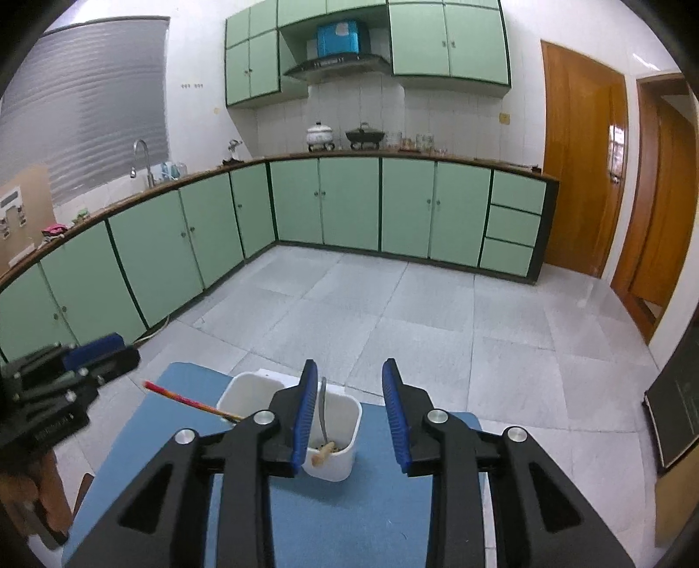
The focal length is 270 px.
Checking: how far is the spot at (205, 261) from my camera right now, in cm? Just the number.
158.5
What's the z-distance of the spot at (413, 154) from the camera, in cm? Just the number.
151.6
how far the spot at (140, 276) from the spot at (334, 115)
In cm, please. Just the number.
201.3
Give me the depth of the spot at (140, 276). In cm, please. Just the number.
114.5
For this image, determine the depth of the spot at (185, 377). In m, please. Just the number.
0.434
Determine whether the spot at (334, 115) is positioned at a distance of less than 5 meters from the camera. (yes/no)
yes
